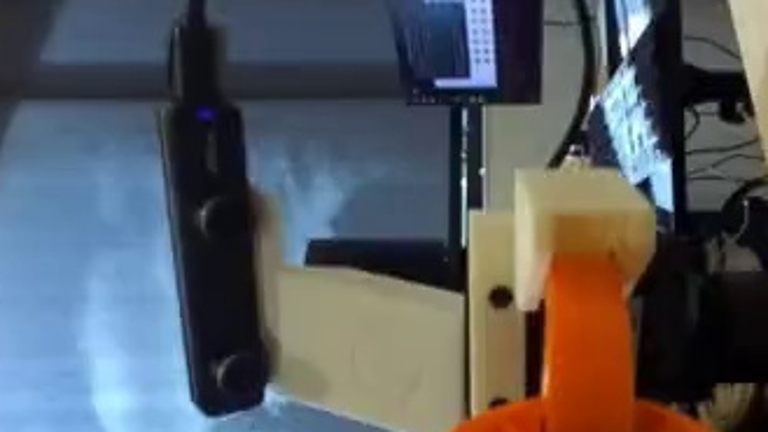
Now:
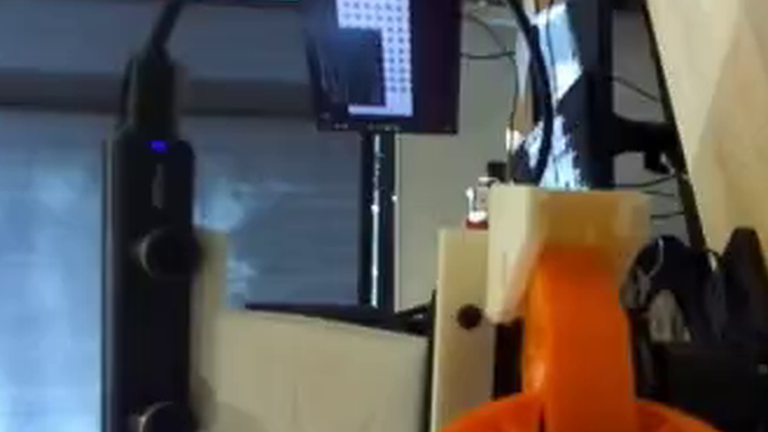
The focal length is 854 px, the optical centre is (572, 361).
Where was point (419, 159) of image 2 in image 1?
[505, 131]
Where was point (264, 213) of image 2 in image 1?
[362, 191]
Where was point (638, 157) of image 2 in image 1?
[713, 106]
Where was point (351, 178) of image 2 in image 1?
[441, 153]
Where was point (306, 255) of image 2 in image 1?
[400, 231]
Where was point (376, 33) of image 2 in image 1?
[460, 5]
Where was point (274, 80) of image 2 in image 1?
[365, 61]
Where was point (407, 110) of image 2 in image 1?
[491, 81]
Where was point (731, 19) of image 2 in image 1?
out of view
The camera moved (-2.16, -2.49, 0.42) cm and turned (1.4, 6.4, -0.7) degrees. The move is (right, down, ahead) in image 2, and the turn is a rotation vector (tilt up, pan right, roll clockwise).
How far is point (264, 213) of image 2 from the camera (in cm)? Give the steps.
In image 1: (362, 191)
Lens distortion: small
Corrected for the turn = (362, 191) rotated by (-1.4, -6.4, 0.7) degrees = (261, 204)
Parallax in y = 204 − 213 = -9 px, too small to triangulate
Estimated depth ≈ 254.5 cm
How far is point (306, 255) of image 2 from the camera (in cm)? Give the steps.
In image 1: (400, 231)
Lens distortion: small
Corrected for the turn = (400, 231) rotated by (-1.4, -6.4, 0.7) degrees = (300, 246)
Parallax in y = 246 − 255 = -9 px, too small to triangulate
Estimated depth ≈ 254.0 cm
